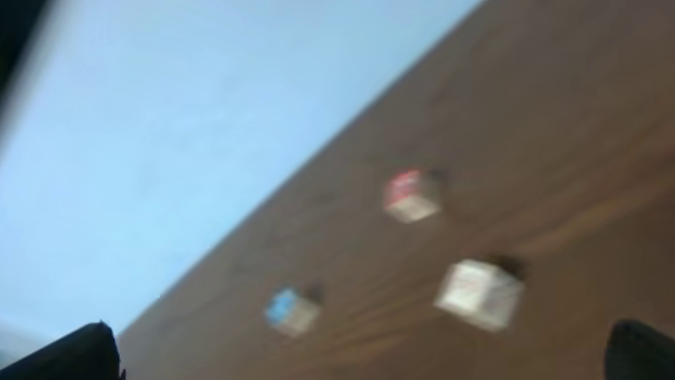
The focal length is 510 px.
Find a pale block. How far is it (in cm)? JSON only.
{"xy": [478, 290], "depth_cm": 30.0}
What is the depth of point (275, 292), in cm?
56.3
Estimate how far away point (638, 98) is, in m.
0.309
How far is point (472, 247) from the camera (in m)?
0.358
